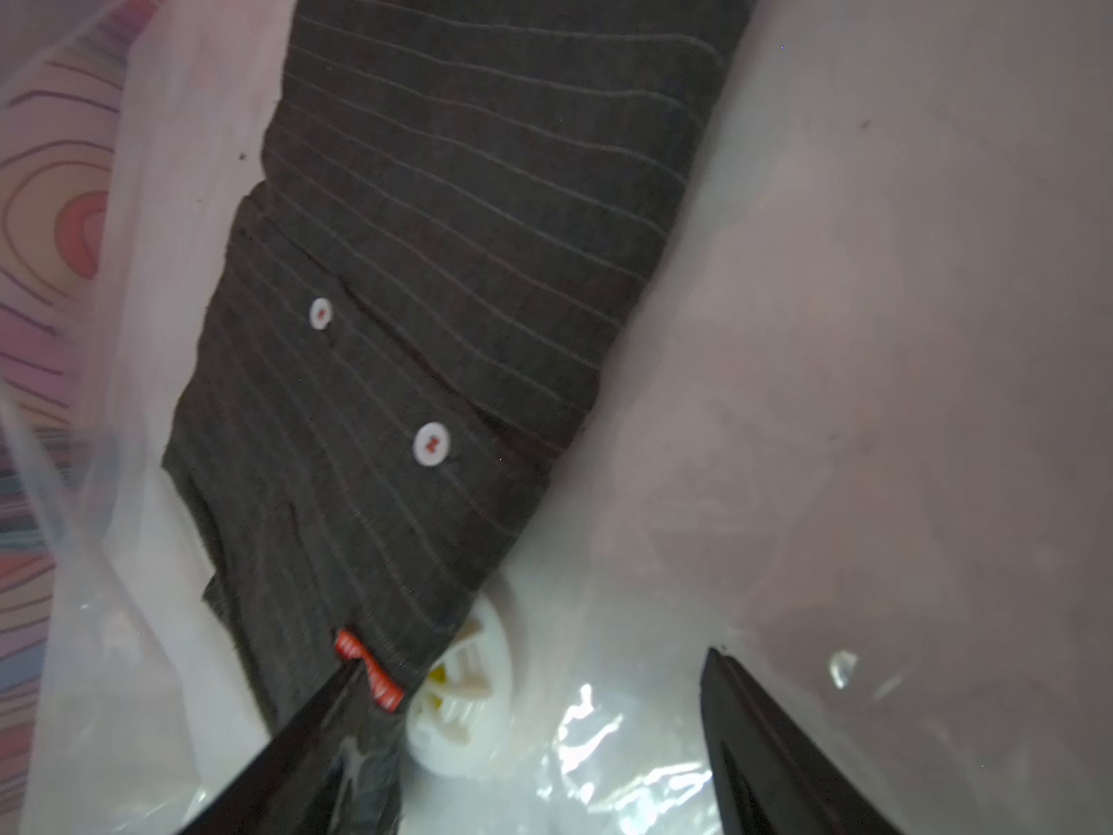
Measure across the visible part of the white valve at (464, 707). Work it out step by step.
Physical size ~ 4.7 cm
Edge pixels: (431, 771), (504, 632)
Size in the image = sqrt((504 - 431)**2 + (771 - 632)**2) = 157 px
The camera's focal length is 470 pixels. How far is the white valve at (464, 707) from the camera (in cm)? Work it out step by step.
Depth = focal length * physical size / size in the image = 470 * 4.7 / 157 = 14.1 cm
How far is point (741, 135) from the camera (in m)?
0.12
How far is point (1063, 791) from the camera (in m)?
0.08
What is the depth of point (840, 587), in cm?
9.9
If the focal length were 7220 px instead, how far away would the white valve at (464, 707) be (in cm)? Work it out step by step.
Depth = focal length * physical size / size in the image = 7220 * 4.7 / 157 = 216.1 cm
